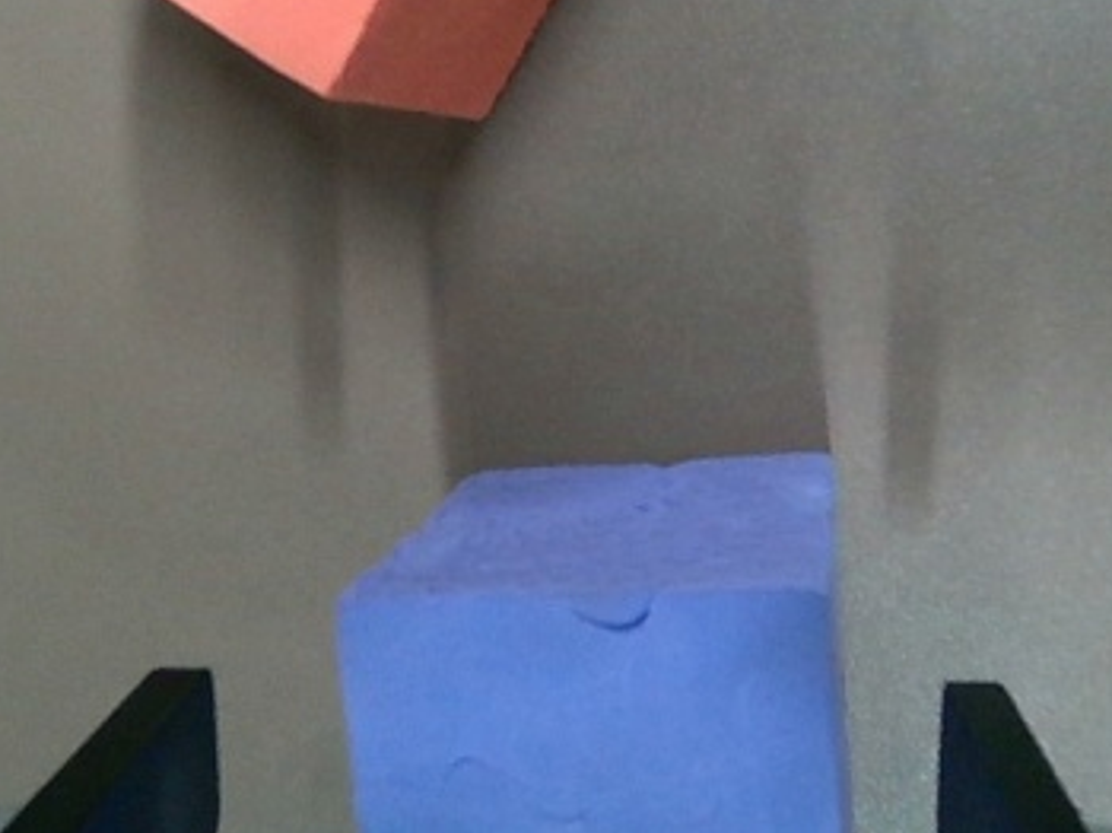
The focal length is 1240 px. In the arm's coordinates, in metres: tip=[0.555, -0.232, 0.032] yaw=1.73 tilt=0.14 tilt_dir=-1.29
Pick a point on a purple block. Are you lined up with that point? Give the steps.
Purple block: pixel (592, 742)
Going straight down, the gripper lands at: (580, 743)
Error right in the image ≈ 0.006 m
Error up in the image ≈ 0.010 m
Image right, in the arm's axes = (cos(yaw), sin(yaw)) = (cos(1.73), sin(1.73)) = (-0.159, 0.987)
Image up, in the arm's axes = (-sin(yaw), cos(yaw)) = (-0.987, -0.159)
Move = error right × image right + error up × image up = 0.006 × (-0.159, 0.987) + 0.010 × (-0.987, -0.159) = (-0.011, 0.004) m
Goal = tip + move = (0.555, -0.232) + (-0.011, 0.004) = (0.544, -0.228) m
Distance to move = √((-0.011)² + 0.004²) = 0.012 m
Lined up (within 0.02 m)? 0.012 < 0.02, so yes
